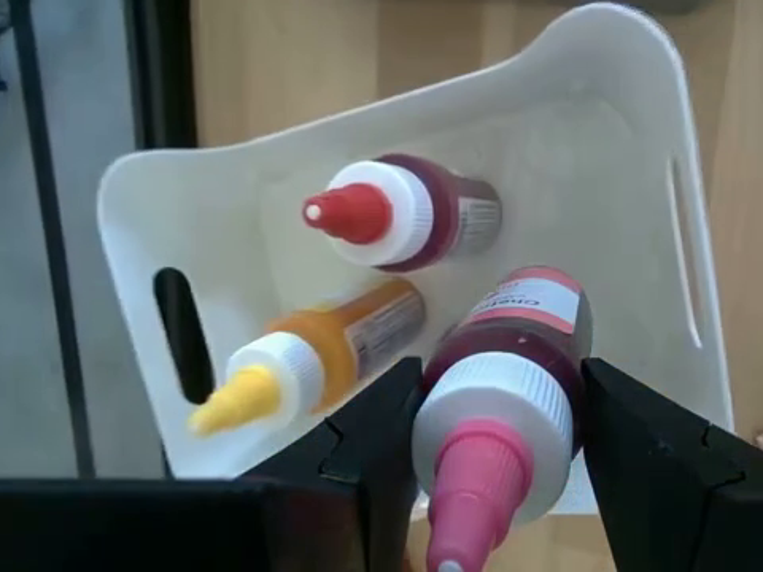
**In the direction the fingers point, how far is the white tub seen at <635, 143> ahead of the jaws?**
11.3 cm

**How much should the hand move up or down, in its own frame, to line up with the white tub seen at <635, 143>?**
4.1 cm up

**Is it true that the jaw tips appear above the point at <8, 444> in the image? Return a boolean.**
true

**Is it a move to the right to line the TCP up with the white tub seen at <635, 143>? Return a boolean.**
true

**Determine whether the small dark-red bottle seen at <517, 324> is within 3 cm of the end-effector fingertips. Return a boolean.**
true

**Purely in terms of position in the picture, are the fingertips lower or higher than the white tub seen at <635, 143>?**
lower

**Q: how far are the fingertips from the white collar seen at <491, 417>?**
2.8 cm

